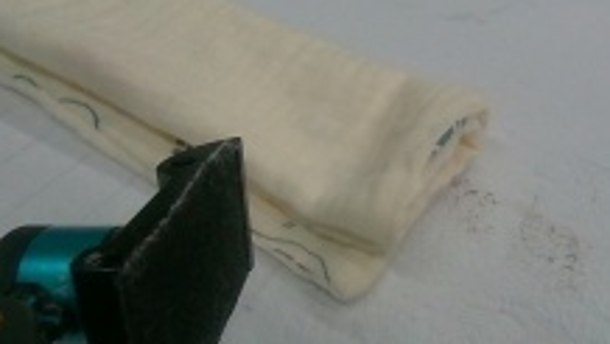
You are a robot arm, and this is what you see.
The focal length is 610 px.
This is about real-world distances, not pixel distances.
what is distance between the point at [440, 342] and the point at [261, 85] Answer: That's roughly 10.3 cm.
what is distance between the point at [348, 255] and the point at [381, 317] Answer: That's roughly 2.0 cm.
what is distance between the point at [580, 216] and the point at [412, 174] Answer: That's roughly 6.2 cm.
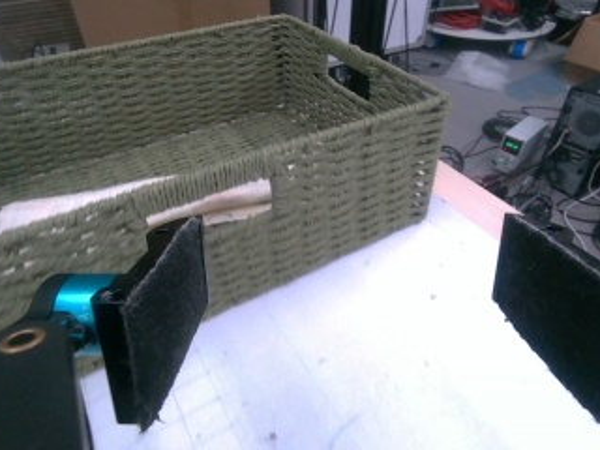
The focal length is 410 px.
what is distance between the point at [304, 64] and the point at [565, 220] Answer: That's roughly 127.5 cm.
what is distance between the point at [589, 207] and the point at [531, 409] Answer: That's roughly 145.3 cm.
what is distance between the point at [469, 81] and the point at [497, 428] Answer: That's roughly 233.4 cm.
